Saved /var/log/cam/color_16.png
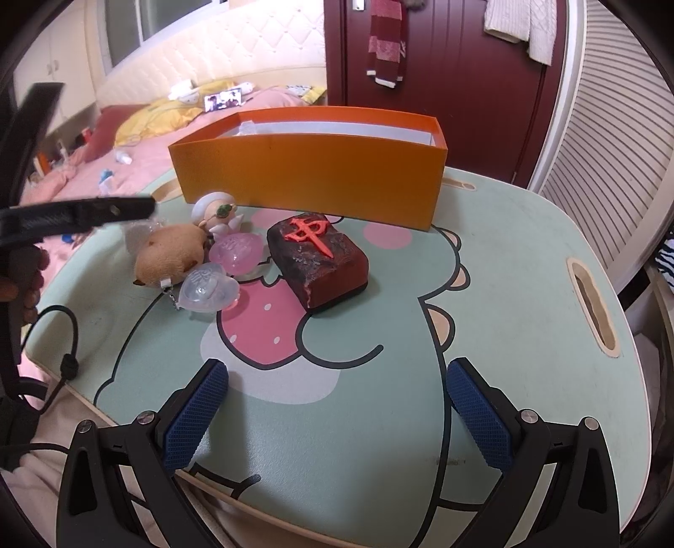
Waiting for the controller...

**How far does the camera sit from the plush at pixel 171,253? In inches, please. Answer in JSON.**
{"estimate_in": 5.2}

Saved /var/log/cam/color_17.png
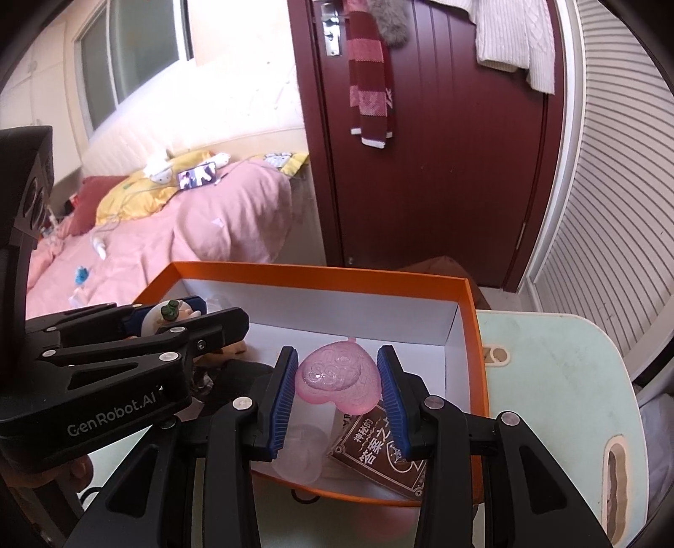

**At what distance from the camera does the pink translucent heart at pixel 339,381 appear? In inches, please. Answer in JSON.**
{"estimate_in": 4.2}

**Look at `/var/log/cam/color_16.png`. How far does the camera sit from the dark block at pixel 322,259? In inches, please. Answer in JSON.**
{"estimate_in": 5.0}

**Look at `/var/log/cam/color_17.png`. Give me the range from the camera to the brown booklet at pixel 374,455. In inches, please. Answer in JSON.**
{"estimate_in": 4.1}

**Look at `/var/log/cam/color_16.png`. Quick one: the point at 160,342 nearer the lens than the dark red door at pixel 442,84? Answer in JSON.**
{"estimate": true}

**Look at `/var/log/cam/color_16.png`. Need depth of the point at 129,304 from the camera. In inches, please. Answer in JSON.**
{"estimate_in": 5.7}

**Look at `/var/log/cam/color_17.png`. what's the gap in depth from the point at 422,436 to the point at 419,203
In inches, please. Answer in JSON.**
{"estimate_in": 28.8}

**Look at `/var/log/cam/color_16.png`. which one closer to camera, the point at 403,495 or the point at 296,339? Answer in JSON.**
{"estimate": "point at 403,495"}

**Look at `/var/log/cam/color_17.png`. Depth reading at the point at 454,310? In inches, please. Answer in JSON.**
{"estimate_in": 6.4}

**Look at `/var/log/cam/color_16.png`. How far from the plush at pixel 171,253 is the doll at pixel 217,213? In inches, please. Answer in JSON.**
{"estimate_in": 1.7}

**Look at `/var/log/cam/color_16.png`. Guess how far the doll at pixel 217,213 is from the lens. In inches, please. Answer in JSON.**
{"estimate_in": 6.2}

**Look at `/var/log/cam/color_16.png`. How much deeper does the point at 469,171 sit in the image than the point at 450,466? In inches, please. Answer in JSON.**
{"estimate_in": 29.0}

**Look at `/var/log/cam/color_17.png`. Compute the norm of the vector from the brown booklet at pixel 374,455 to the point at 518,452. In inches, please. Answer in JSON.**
{"estimate_in": 3.0}

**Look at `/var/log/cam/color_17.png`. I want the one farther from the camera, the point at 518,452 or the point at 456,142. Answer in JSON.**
{"estimate": "point at 456,142"}

